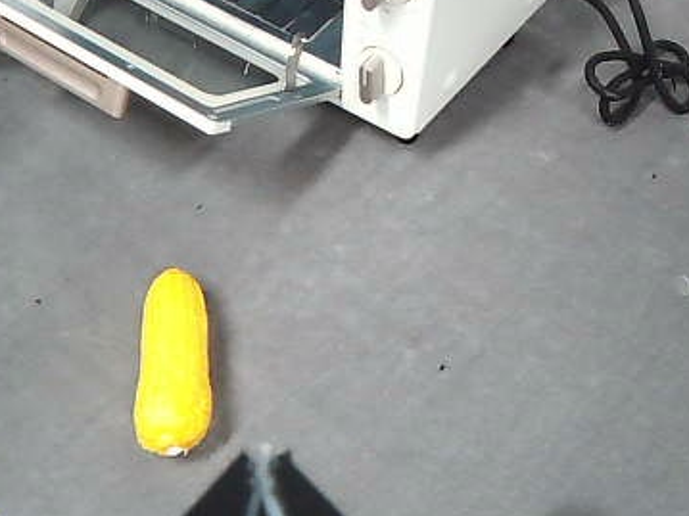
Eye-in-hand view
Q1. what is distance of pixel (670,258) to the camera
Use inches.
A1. 25

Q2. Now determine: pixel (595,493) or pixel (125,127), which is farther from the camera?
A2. pixel (125,127)

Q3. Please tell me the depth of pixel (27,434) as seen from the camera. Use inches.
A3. 20

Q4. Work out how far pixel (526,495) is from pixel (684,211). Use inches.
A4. 10

